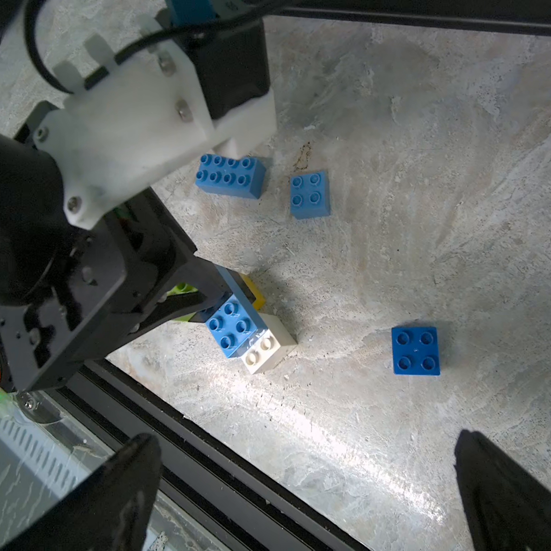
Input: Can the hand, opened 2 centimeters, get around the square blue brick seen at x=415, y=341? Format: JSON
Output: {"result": false}
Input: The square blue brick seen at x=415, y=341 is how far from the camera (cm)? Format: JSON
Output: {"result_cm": 22.8}
